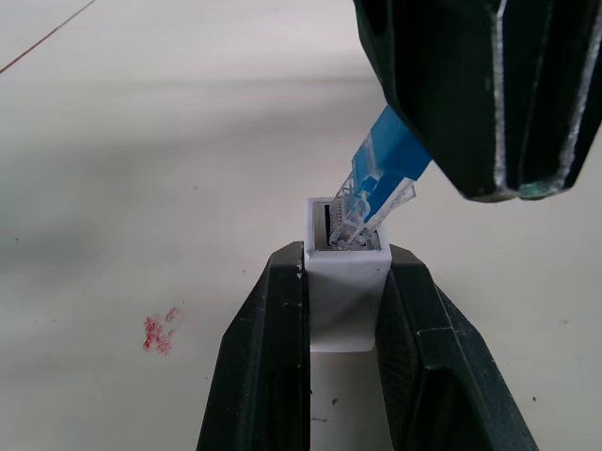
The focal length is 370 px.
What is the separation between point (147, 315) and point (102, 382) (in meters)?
0.02

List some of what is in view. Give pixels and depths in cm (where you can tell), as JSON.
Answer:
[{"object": "coupler", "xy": [345, 292], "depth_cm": 7.8}, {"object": "cable", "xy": [391, 160]}]

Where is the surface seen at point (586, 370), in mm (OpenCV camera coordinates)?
(75, 38, 97)

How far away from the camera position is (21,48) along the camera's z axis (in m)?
0.25

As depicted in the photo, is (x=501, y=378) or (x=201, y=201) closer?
(x=501, y=378)

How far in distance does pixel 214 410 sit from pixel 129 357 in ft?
0.19

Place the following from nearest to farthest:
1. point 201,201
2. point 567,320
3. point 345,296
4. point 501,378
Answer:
1. point 501,378
2. point 345,296
3. point 567,320
4. point 201,201

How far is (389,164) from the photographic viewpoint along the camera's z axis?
0.199ft

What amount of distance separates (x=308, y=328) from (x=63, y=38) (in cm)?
29.9

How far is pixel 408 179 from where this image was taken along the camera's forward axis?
62 mm

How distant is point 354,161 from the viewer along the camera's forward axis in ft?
0.23

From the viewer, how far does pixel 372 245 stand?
0.08 meters

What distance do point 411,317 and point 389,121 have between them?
3.4 cm

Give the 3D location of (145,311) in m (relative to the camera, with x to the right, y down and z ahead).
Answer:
(-0.047, 0.025, 0.111)

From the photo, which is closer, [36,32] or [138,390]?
[138,390]

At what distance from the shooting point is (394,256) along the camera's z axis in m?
0.08

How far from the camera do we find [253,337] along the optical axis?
0.209ft

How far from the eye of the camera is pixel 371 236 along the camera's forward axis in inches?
3.02
